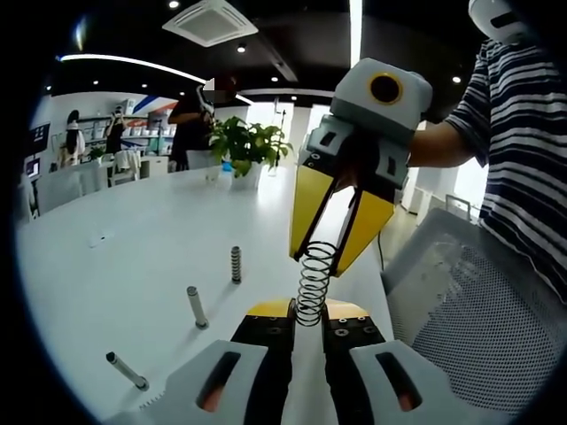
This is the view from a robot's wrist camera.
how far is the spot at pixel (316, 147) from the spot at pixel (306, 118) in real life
About 188.6 inches
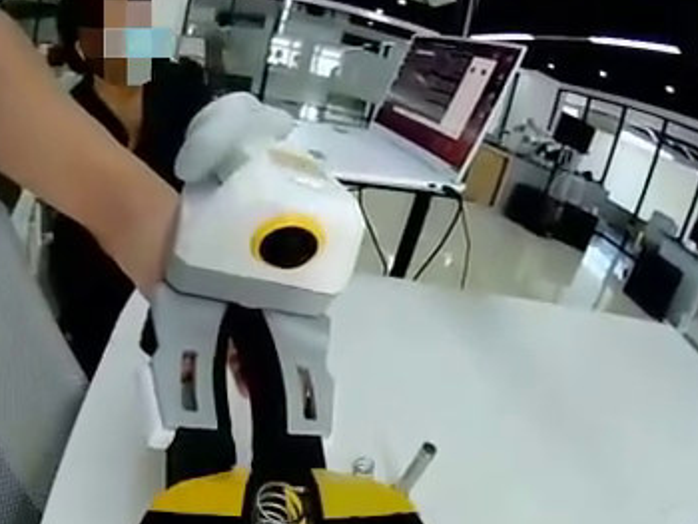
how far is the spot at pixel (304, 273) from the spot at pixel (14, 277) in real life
About 8.7 inches
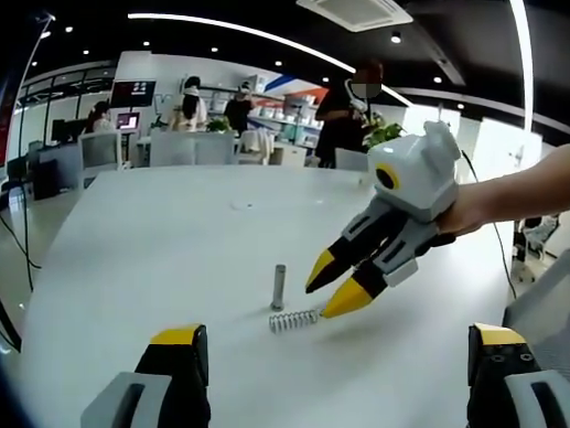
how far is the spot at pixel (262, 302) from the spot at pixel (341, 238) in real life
About 4.8 inches
